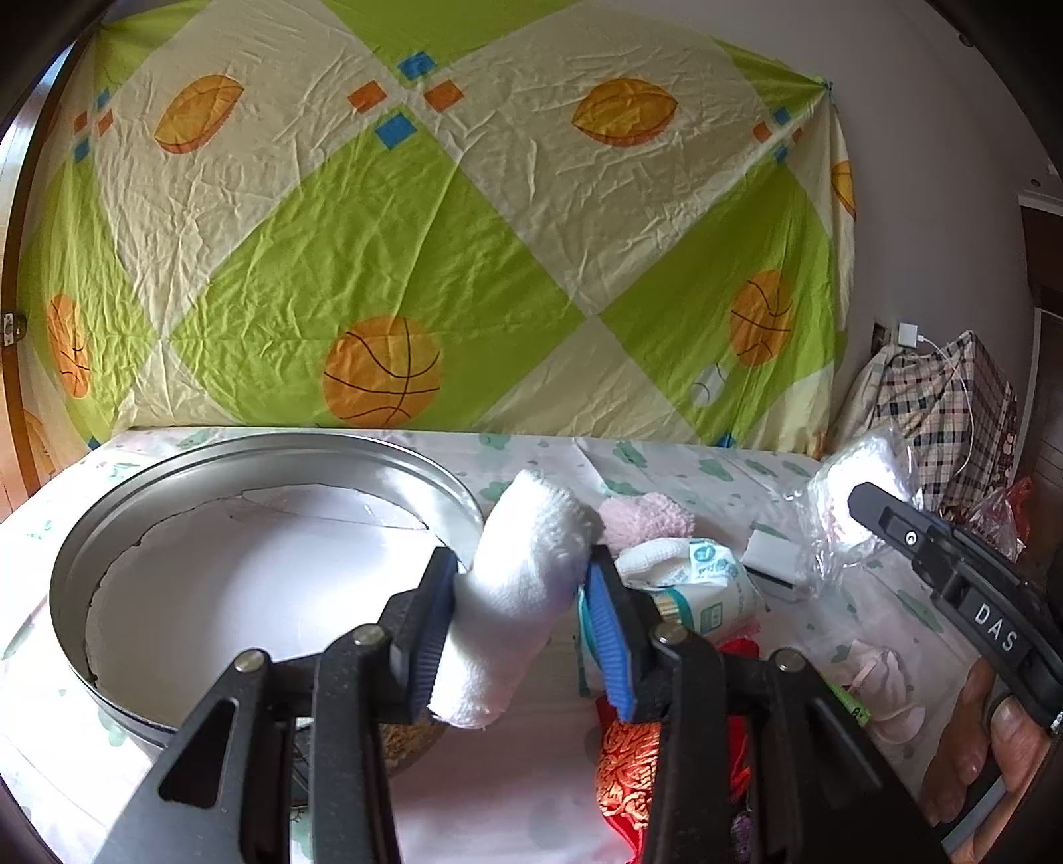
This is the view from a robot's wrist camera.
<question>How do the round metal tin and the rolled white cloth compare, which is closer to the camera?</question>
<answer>the rolled white cloth</answer>
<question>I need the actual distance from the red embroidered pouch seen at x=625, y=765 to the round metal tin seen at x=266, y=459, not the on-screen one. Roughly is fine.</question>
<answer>34 cm</answer>
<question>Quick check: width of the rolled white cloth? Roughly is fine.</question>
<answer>3 cm</answer>
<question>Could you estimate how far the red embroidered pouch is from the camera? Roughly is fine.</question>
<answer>12 cm</answer>
